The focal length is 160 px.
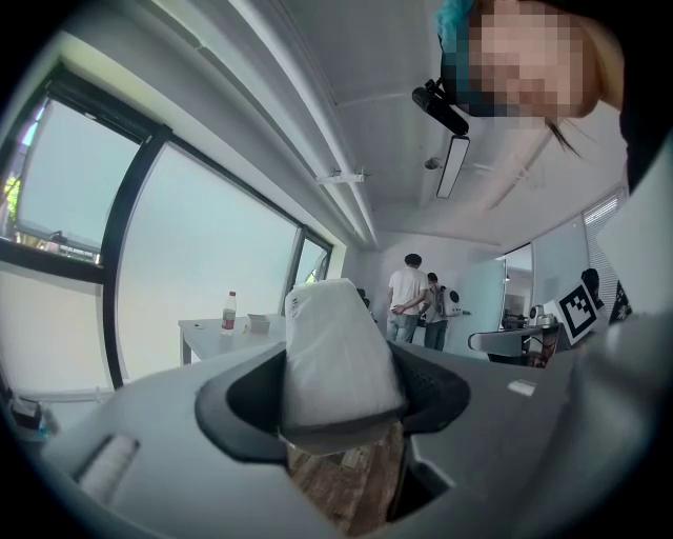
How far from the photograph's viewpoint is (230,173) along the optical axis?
96.4 cm

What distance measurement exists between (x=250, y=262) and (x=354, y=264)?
7.507 ft

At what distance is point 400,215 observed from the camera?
135.50 inches

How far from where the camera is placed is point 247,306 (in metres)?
1.42

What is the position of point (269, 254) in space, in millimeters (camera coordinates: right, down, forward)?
(-701, -146, 1610)

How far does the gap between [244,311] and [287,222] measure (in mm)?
1079

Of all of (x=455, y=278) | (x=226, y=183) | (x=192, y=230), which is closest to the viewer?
(x=192, y=230)

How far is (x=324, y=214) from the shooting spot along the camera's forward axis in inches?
72.46

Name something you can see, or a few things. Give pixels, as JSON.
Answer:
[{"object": "packet", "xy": [337, 353]}]

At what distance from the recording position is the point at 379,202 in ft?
12.14

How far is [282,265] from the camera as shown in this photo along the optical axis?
1829mm

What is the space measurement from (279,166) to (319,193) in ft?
1.87

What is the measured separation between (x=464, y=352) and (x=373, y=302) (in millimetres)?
2177

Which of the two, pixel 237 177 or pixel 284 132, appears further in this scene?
pixel 237 177

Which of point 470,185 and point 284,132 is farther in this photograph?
point 470,185

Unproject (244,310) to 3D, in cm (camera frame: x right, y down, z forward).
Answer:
(-88.5, 40.9, 139.2)

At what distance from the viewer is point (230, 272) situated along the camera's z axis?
121.1cm

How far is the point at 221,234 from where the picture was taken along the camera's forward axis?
1.08m
